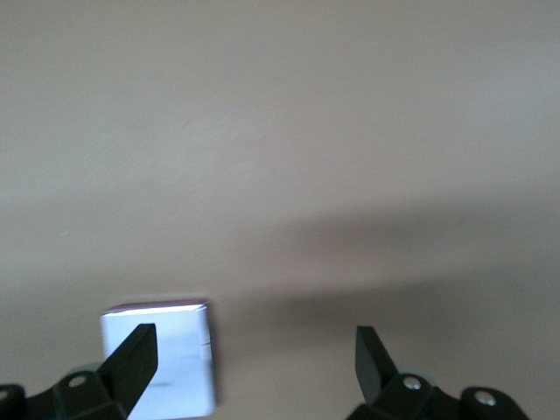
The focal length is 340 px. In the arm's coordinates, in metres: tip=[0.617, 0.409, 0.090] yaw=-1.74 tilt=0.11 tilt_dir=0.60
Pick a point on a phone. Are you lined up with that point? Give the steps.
Phone: at (179, 391)
Going straight down, the gripper lands at: (276, 286)
Offset right in the picture ≈ -0.071 m
Offset up in the picture ≈ -0.075 m
Picture right, in the arm's axes = (cos(yaw), sin(yaw)) = (cos(-1.74), sin(-1.74)) = (-0.168, -0.986)
Picture up, in the arm's axes = (-sin(yaw), cos(yaw)) = (0.986, -0.168)
Move = offset right × picture right + offset up × picture up = -0.071 × (-0.168, -0.986) + (-0.075) × (0.986, -0.168) = (-0.062, 0.083) m
New position = tip + move = (0.617, 0.409) + (-0.062, 0.083) = (0.555, 0.492) m
Distance to move = √((-0.062)² + 0.083²) = 0.104 m
Lined up (within 0.02 m)? 0.104 ≥ 0.02, so no
